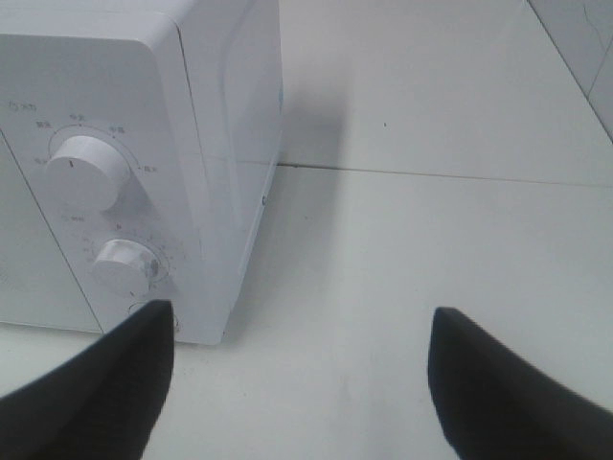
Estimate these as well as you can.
Prompt: If I'm looking through this camera, how far away is the surface at [577, 327]? Tell me briefly.
Response: It's 15 inches away.

Prompt: I'd like the distance from the camera to the surface at [377, 415]. Tell me briefly.
Response: Around 13 inches.

Prompt: Can you see the knobs? (Y/N)
Response: Y

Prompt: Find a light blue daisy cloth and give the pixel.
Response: I don't see any light blue daisy cloth in this image.

